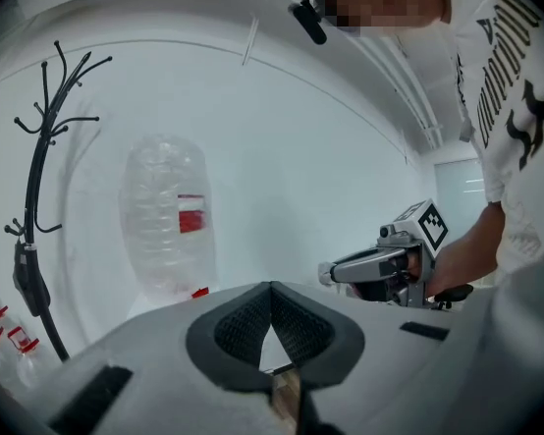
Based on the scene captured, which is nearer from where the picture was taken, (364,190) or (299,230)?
(299,230)

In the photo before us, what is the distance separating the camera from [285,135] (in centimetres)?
78.4

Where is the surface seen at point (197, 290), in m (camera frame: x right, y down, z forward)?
(-0.231, 0.230, 0.412)

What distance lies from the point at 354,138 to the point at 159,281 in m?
1.533

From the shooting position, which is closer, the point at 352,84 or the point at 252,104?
the point at 252,104

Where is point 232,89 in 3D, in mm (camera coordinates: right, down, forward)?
(-215, -696, 635)

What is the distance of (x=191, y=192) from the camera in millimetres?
379

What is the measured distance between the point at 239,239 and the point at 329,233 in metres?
0.596

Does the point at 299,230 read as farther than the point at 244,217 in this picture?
Yes

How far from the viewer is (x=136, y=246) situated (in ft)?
1.012

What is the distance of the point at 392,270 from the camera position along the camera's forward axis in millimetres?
161

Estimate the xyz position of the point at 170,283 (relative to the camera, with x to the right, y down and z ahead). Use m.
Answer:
(-0.276, 0.183, 0.341)

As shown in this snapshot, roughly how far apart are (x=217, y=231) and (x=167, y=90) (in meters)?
0.748

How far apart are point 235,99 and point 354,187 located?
3.377 feet

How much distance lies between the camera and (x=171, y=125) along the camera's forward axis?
0.523 metres

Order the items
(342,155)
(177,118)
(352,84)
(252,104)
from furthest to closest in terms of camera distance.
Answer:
(352,84), (342,155), (252,104), (177,118)

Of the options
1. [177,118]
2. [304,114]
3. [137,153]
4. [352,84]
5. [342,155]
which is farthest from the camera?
[352,84]

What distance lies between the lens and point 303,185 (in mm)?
845

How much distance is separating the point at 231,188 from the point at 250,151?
0.705 ft

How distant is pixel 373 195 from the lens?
1.210 m

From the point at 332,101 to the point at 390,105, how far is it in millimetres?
1599

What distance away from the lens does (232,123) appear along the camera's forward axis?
2.129 ft

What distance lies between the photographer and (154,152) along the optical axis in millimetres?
293
